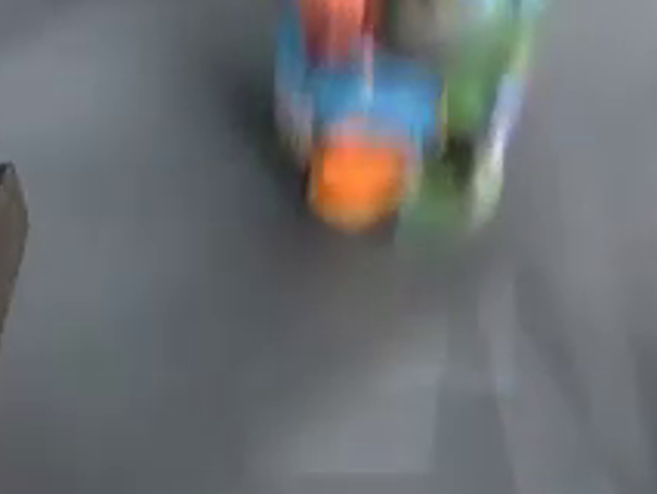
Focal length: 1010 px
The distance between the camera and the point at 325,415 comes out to 24.9cm.
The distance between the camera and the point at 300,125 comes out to 24.5cm.
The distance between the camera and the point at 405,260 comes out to 27.1cm.
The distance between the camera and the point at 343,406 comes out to 25.0cm.
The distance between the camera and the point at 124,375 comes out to 25.5cm.
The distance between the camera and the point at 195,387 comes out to 25.3cm.
